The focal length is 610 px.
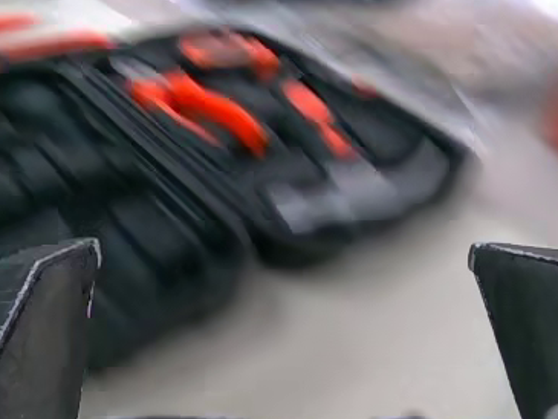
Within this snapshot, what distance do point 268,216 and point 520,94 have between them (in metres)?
0.280

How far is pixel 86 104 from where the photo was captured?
0.349 m

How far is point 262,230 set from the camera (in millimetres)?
266

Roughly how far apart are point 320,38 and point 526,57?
6.20 inches

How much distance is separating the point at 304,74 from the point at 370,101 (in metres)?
0.055

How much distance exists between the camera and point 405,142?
1.124 feet

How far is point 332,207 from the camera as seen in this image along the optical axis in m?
0.284

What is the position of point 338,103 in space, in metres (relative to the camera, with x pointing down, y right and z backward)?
(-0.063, 0.035, -0.369)

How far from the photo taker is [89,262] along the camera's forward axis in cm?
10.0

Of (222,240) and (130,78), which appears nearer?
(222,240)

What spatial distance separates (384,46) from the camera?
0.461m

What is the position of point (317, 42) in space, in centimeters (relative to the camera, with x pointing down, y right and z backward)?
(-13.5, 3.0, -49.8)

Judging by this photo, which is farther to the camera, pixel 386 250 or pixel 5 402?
pixel 386 250

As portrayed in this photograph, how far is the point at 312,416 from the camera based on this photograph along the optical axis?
214 mm

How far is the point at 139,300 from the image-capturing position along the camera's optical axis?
0.756ft

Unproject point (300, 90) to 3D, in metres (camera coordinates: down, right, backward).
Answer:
(-0.072, 0.013, -0.375)

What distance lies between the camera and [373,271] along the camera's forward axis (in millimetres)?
284

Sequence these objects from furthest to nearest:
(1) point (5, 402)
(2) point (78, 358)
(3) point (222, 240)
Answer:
1. (3) point (222, 240)
2. (2) point (78, 358)
3. (1) point (5, 402)

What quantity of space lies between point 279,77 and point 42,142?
156mm

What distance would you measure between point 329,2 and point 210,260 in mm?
382

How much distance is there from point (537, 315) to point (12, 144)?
302mm

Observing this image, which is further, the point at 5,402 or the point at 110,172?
the point at 110,172

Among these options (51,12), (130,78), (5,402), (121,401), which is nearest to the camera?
(5,402)
